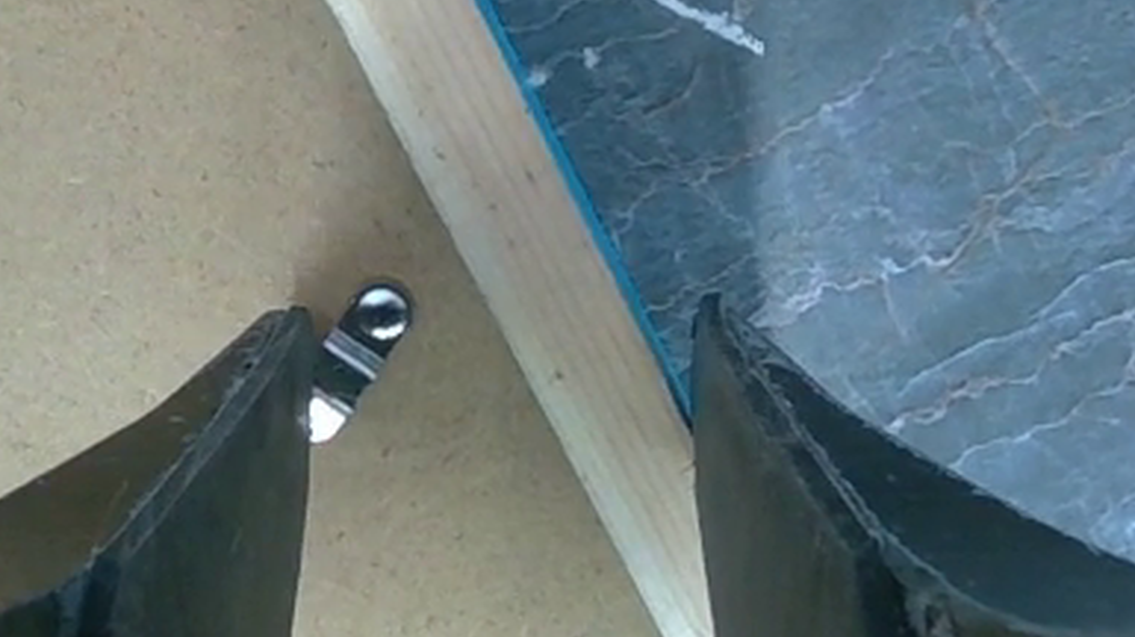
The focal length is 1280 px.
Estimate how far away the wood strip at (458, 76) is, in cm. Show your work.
Real size ≈ 1.6 cm
Endpoints: (387, 114), (505, 52)
Size in pixels = √((505 - 387)² + (114 - 52)²) = 133 px
Depth = focal length × real size / size in pixels = 1280 × 1.6 / 133 = 15.4 cm
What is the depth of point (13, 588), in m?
0.071
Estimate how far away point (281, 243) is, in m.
0.156
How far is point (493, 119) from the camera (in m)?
0.151
